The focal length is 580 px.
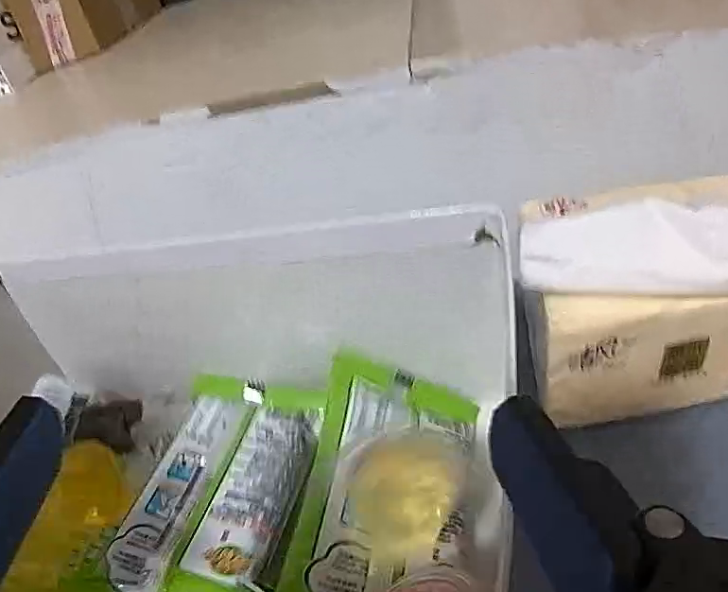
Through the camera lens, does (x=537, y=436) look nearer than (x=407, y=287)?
Yes

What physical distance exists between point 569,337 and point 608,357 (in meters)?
0.024

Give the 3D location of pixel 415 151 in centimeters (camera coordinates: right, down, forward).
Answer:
(3.5, -9.3, 37.2)

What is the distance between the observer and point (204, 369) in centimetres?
30.7

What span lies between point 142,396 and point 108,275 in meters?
0.091

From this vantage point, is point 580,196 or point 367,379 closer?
point 367,379

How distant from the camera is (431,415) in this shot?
274 mm

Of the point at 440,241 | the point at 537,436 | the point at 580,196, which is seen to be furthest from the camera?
the point at 580,196

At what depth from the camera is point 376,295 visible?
254 mm

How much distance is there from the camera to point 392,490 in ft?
0.750

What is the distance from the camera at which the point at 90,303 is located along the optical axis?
29.2cm

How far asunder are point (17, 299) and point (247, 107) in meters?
0.196

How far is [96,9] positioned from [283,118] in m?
0.495

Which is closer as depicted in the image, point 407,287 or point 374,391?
point 407,287

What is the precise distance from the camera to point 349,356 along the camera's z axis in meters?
0.281

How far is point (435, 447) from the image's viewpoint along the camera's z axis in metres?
0.258

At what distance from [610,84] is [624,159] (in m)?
0.053

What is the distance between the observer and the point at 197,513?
23.1cm

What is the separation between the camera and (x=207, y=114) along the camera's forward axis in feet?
1.235

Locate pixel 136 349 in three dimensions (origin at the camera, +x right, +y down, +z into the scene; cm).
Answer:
(-12.7, 3.2, 30.8)

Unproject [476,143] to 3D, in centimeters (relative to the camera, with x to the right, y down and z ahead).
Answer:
(7.4, -9.7, 36.3)

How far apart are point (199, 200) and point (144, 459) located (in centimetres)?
20.5

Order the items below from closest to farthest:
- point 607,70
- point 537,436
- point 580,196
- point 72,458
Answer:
point 537,436 < point 72,458 < point 607,70 < point 580,196
